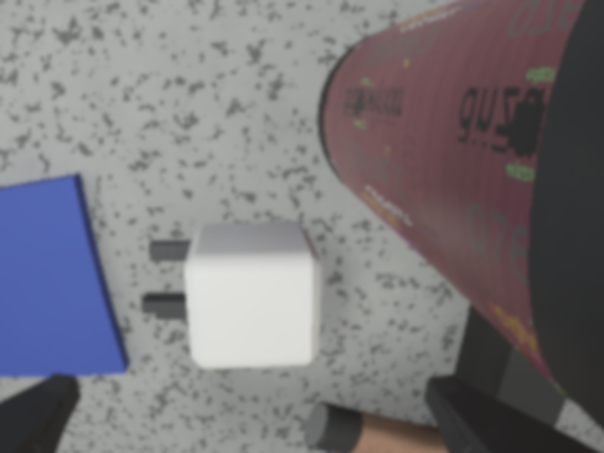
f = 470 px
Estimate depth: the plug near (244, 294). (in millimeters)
127 millimeters.
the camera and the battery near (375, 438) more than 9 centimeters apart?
Yes.
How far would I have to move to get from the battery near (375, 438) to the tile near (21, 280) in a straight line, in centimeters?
14.9 centimeters.
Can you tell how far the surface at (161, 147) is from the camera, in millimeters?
151 millimeters.
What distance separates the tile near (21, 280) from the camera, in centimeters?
14.9 centimeters.
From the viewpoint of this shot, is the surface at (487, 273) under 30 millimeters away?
No.
